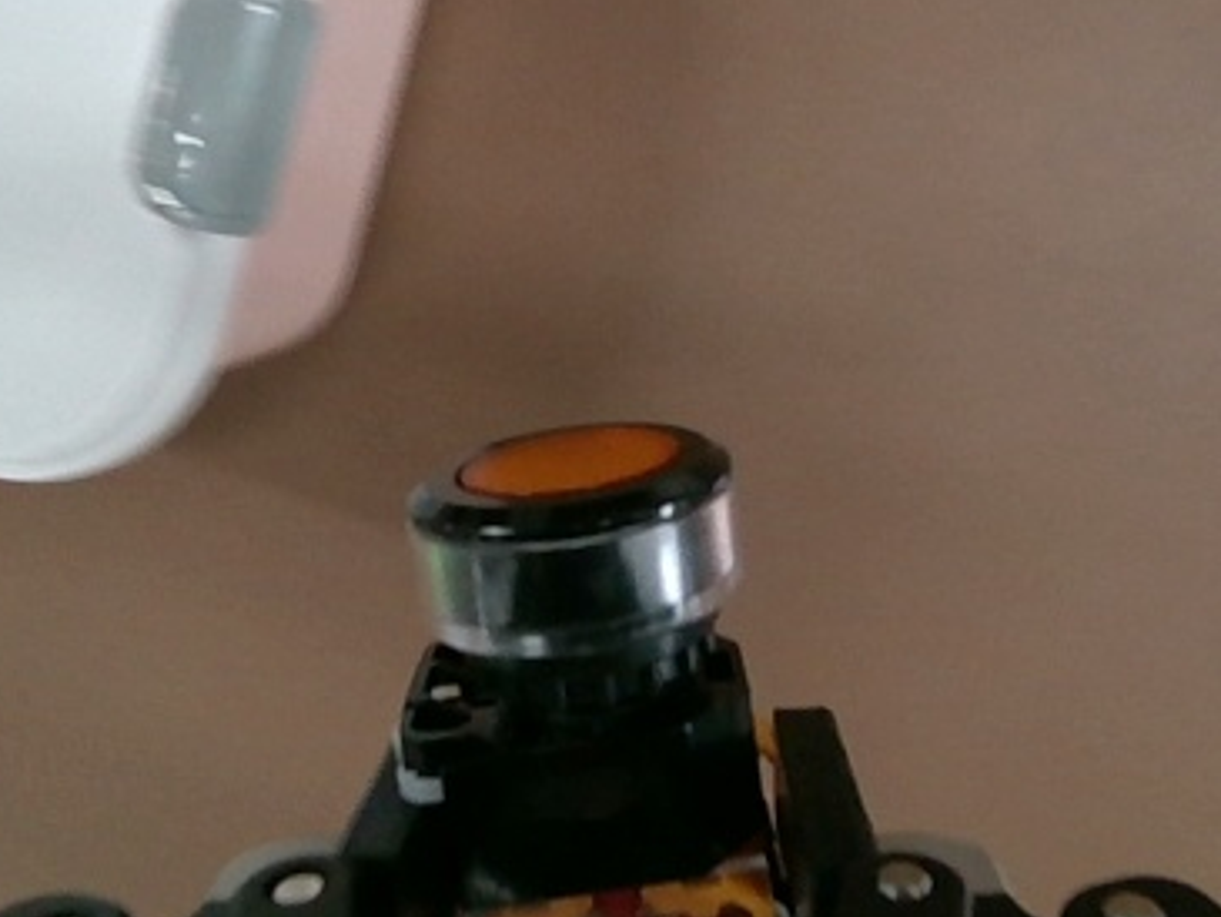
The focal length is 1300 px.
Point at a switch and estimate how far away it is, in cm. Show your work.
Location: (577, 557)
Edges: (420, 561), (735, 522)
Apparent size = √((735 - 420)² + (561 - 522)²) = 317 px
Physical size ≈ 3.3 cm
Distance = focal length · physical size / apparent size = 1300 · 3.3 / 317 = 13.5 cm
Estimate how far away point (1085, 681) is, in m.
0.454
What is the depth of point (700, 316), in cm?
47.3
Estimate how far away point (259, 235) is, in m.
0.348
